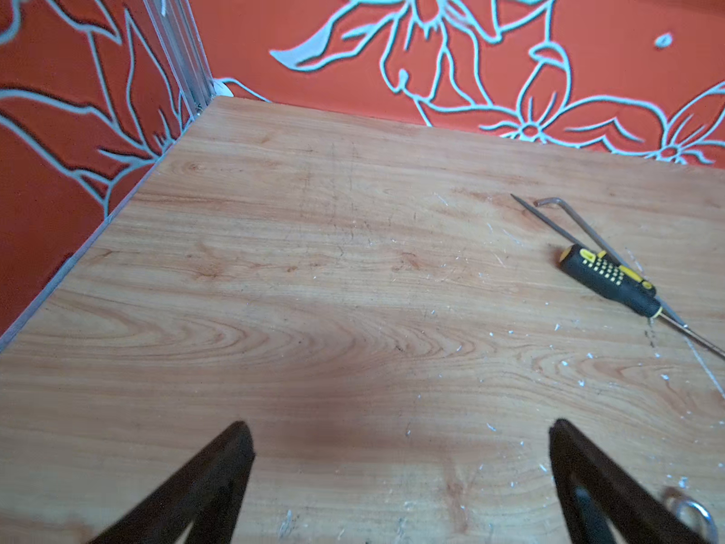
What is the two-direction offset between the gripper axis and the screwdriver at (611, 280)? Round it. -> Right by 8 inches, then down by 2 inches.
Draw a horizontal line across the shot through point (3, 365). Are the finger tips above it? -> No.
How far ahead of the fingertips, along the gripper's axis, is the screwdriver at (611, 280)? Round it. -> 7 inches.
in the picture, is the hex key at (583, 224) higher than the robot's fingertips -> Yes.
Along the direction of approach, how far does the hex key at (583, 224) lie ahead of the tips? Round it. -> 11 inches.
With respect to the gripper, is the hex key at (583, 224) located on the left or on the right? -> Right.
